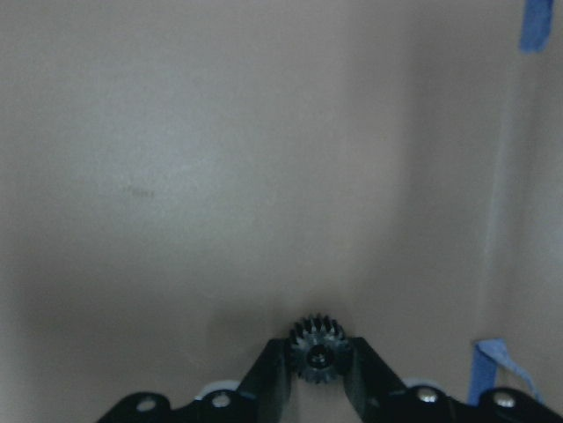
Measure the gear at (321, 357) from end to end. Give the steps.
Physical span ≈ 2.4 cm
Endpoints: (304, 318), (332, 380)
Apparent span = √((332 − 304)² + (380 − 318)²) = 68 px
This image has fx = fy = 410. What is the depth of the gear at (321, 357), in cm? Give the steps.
Distance = focal length × physical span ÷ apparent span = 410 × 2.4 ÷ 68 = 14.5 cm
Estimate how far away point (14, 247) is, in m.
0.150
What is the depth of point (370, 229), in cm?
15.1
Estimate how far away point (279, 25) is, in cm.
13.4
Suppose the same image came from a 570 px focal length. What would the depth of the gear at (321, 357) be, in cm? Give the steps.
Distance = focal length × physical span ÷ apparent span = 570 × 2.4 ÷ 68 = 20.1 cm
